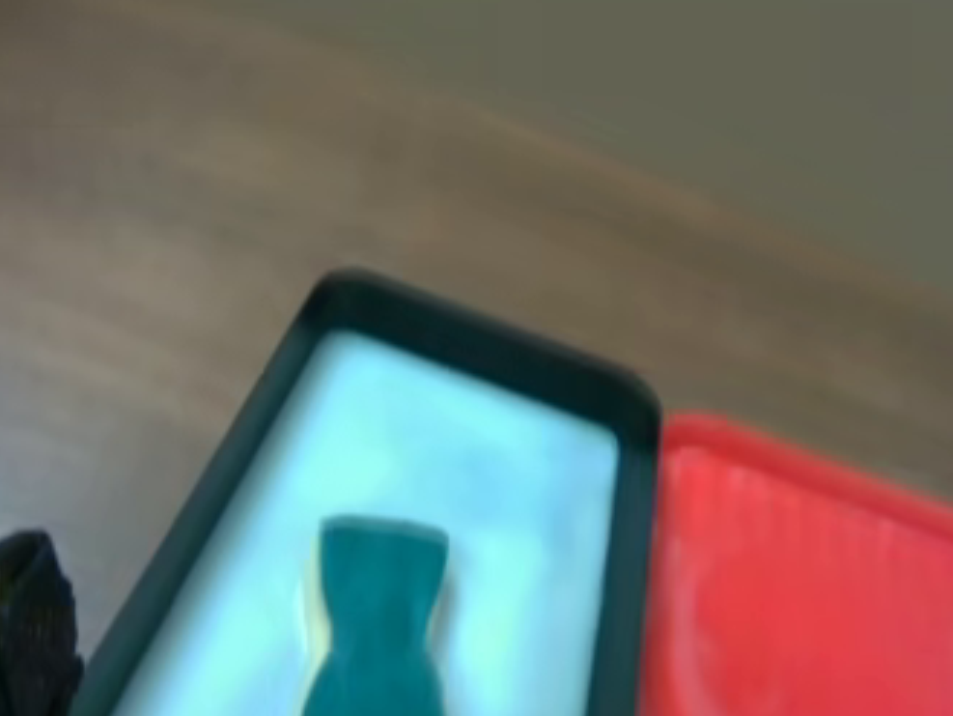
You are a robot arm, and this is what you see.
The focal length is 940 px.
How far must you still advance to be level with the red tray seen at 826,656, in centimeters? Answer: Approximately 24 cm.
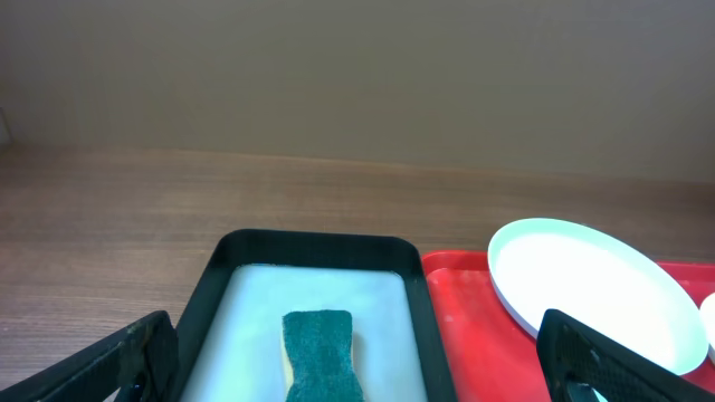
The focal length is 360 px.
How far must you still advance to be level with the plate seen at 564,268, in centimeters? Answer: Approximately 24 cm.
